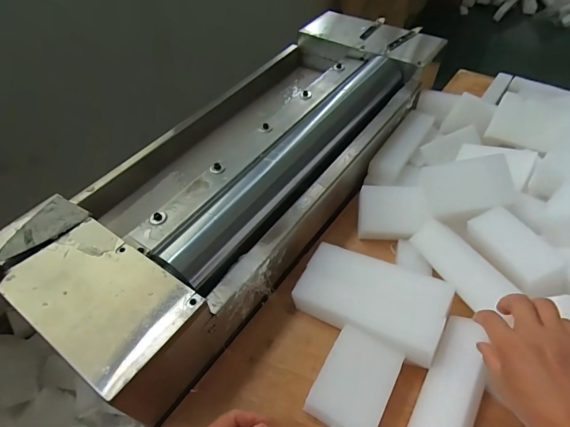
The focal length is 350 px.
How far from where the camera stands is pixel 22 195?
0.953 meters

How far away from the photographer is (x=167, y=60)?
4.786ft

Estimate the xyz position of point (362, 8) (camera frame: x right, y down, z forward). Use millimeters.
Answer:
(411, -1098, 1983)

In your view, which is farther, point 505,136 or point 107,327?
point 505,136

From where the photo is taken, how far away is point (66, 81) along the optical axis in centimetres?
102.7

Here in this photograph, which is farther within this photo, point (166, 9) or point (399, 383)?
point (166, 9)

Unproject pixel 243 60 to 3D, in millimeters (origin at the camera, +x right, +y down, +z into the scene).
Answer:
(-199, -707, 1675)

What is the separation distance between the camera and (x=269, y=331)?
489 millimetres

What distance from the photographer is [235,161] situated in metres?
0.557

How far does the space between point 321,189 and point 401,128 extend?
27.5 cm

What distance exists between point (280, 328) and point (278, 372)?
0.198 feet

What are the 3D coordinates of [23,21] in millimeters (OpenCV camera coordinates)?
(-656, -476, 888)

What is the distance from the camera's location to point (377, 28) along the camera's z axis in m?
0.803

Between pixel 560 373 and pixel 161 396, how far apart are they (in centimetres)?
38.9

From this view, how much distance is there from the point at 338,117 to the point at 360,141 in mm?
60

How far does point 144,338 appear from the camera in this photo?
341 millimetres

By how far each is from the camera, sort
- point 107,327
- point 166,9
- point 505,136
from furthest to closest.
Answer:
point 166,9, point 505,136, point 107,327

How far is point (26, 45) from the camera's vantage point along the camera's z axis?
91.8 cm

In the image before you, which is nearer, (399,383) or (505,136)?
(399,383)

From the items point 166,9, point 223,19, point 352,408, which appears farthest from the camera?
point 223,19

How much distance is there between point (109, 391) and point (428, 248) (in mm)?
434

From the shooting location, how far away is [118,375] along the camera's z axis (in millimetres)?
318

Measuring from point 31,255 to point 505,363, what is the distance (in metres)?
0.521
